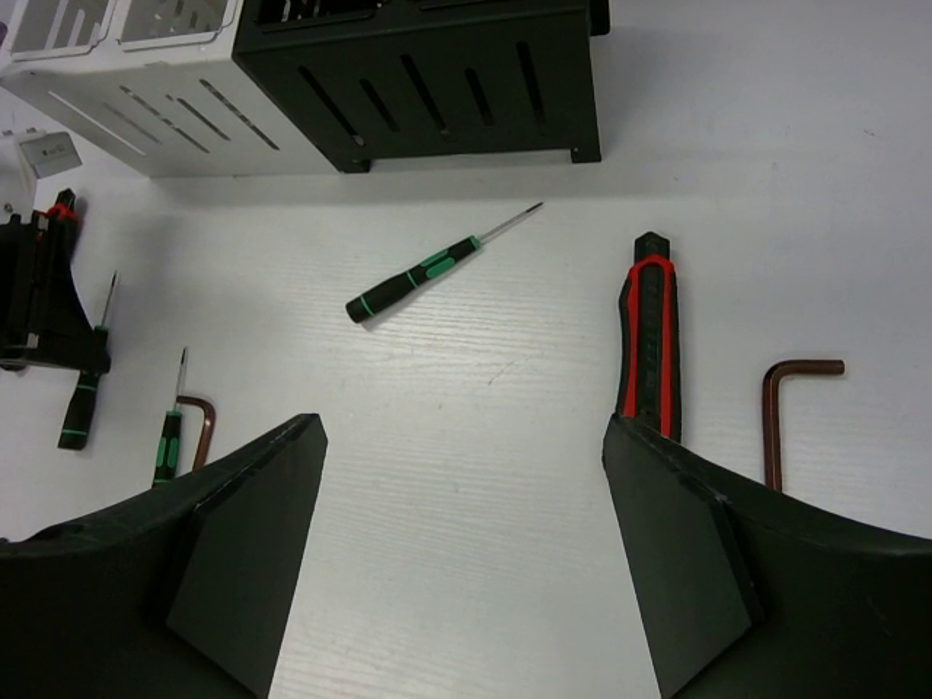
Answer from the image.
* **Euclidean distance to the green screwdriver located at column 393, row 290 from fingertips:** 24.0 cm
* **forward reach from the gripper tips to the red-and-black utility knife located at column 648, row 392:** 10.5 cm
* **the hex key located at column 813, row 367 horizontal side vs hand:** right
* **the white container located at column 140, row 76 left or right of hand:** left
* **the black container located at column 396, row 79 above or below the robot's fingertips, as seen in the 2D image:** above
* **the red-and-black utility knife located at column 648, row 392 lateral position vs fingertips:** 10.2 cm right
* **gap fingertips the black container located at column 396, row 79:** 23.7 cm
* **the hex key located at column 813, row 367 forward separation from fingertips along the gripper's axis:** 10.9 cm
